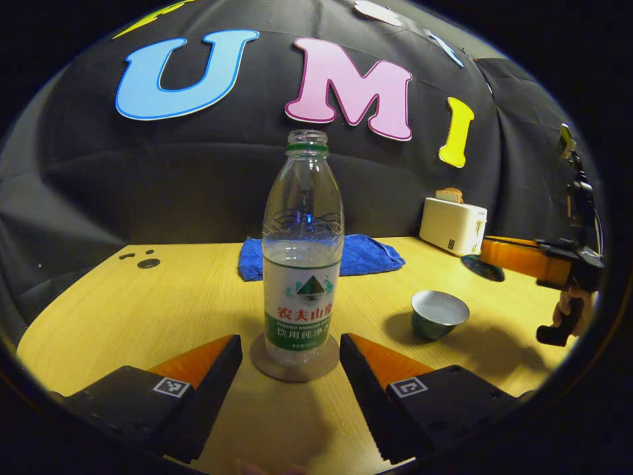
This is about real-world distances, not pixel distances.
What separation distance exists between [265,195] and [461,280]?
0.50 metres

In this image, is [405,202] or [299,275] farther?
[405,202]

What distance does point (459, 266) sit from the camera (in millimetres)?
475

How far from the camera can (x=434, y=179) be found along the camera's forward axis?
60.1 cm

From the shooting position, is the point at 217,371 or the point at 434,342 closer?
the point at 217,371

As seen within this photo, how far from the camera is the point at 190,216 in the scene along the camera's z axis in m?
0.42

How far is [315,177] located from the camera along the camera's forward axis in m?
0.13

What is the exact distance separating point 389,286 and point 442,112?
0.65 m

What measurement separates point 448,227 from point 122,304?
803 mm

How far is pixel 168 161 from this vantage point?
0.34 meters

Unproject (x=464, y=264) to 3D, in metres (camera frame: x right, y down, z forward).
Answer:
(0.424, 0.081, 0.492)

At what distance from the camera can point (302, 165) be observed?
0.13 meters

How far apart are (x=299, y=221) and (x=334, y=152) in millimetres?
395

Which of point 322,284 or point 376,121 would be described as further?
point 376,121

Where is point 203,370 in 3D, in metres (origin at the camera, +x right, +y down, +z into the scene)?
(-0.059, 0.083, 0.082)

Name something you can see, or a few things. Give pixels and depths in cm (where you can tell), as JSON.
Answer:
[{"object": "uncovered teacup", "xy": [439, 313]}, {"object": "round coaster", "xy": [293, 361], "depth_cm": 17.0}, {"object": "wooden table", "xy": [180, 310], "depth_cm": 23.0}, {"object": "white toaster", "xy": [452, 226], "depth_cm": 55.6}, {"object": "blue cloth", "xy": [366, 254], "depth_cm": 45.4}, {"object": "uncapped water bottle", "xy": [302, 264]}]

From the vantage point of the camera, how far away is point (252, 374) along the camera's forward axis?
15.7 cm

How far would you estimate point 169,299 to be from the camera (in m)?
0.25
